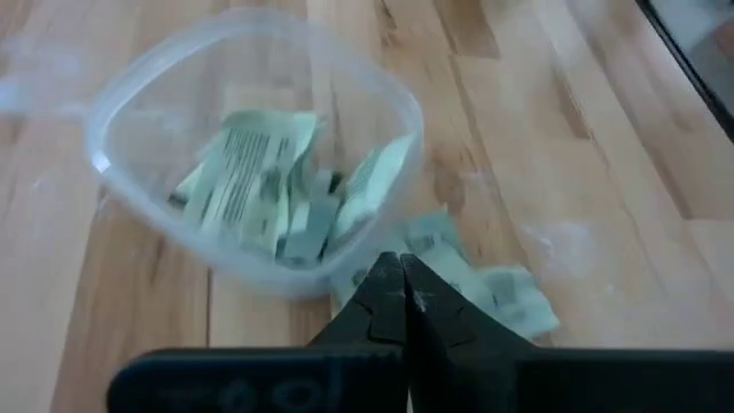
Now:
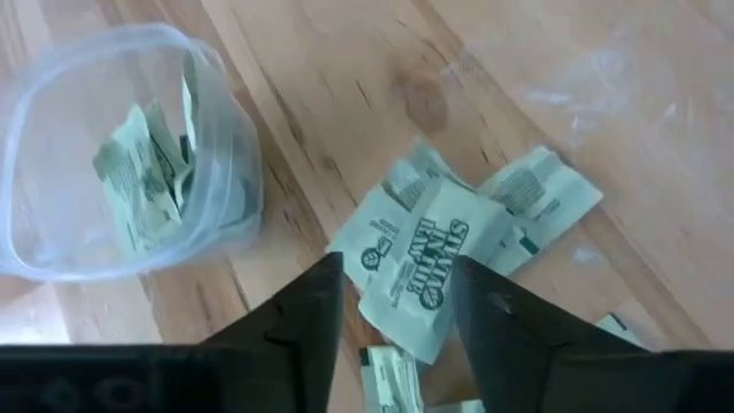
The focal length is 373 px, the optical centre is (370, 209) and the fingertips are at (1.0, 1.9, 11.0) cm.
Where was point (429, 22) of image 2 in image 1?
[473, 139]
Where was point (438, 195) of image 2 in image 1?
[445, 257]
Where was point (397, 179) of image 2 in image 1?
[415, 229]
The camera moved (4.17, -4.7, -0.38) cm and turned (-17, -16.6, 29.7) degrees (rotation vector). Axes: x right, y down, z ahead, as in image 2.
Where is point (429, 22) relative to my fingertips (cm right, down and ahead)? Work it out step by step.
Same point in image 1: (473, 139)
Lens distortion: small
Without the rotation = (473, 139) rotated by (17, 16.6, -29.7) degrees = (525, -88)
Disparity in y = -88 - 22 = -110 px
Pixels from centre = -88 - 209 = -297 px
Depth = (focal length * move down - pixels from centre * move ahead) / disparity = (373 * (-4.7) - (-297) * (-0.38)) / (-110) = (-1753.1 - 112.86) / (-110) = -1865.96 / (-110) = 17.0 cm
Right of the camera = (x - centre x) * depth / focal length = (429 - 370) * 17.0 / 373 = 2.7 cm
Down from the camera = (y - centre y) * depth / focal length = (22 - 209) * 17.0 / 373 = -8.5 cm
From the fingertips = (right, down, depth) - fingertips = (2.7, -8.5, 17.0) - (1.0, 1.9, 11.0) = (1.7, -10.4, 6.0) cm
Between the fingers? no
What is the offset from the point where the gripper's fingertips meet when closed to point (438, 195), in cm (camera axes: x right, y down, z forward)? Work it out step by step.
Same point in image 1: (445, 257)
Lens distortion: small
Without the rotation = (445, 257) rotated by (17, 16.6, -29.7) degrees = (553, 68)
Disparity in y = 68 - 195 = -127 px
Pixels from centre = 68 - 209 = -141 px
Depth = (focal length * move down - pixels from centre * move ahead) / disparity = (373 * (-4.7) - (-141) * (-0.38)) / (-127) = (-1753.1 - 53.58) / (-127) = -1806.68 / (-127) = 14.2 cm
Right of the camera = (x - centre x) * depth / focal length = (438 - 370) * 14.2 / 373 = 2.6 cm
Down from the camera = (y - centre y) * depth / focal length = (195 - 209) * 14.2 / 373 = -0.5 cm
From the fingertips = (right, down, depth) - fingertips = (2.6, -0.5, 14.2) - (1.0, 1.9, 11.0) = (1.6, -2.4, 3.2) cm
Between the fingers? no
